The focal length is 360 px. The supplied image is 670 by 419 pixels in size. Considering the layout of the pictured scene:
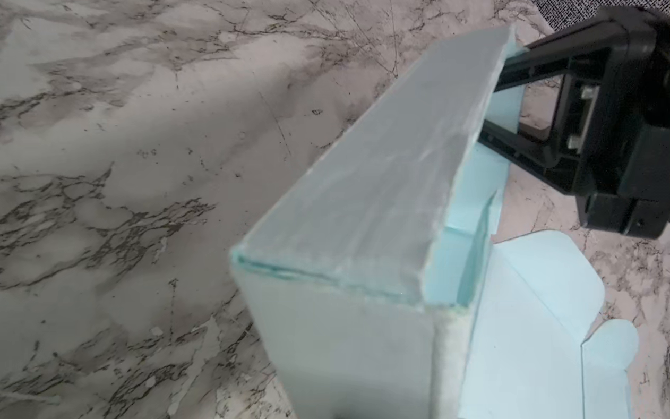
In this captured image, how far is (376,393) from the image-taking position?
0.075 metres

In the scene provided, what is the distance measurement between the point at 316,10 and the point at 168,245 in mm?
243

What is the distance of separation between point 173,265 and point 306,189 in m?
0.164

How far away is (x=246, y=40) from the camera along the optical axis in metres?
0.310

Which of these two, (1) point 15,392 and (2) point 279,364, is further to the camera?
(1) point 15,392

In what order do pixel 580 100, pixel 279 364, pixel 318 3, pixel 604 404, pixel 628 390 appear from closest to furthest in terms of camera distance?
pixel 279 364 → pixel 580 100 → pixel 604 404 → pixel 628 390 → pixel 318 3

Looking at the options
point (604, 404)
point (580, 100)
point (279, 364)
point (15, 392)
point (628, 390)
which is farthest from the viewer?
point (628, 390)

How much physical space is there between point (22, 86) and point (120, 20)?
7.5 centimetres

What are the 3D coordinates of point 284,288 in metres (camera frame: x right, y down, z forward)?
(-0.009, 0.014, 0.070)

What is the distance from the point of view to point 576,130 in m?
0.147

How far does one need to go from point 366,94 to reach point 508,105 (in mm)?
180

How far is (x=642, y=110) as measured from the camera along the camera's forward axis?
0.382 ft

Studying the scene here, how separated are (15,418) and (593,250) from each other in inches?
17.74

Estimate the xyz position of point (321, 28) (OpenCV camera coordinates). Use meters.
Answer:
(-0.008, -0.152, 0.345)

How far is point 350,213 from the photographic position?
0.243ft

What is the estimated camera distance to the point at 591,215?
0.437 feet

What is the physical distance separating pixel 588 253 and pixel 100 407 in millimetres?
411

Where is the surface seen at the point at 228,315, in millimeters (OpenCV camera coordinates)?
(-59, 59, 217)

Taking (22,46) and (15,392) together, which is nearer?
(15,392)

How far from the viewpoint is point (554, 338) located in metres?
0.237

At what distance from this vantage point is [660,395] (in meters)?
0.286

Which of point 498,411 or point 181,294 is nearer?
point 498,411

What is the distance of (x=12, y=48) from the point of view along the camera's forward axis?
9.90 inches
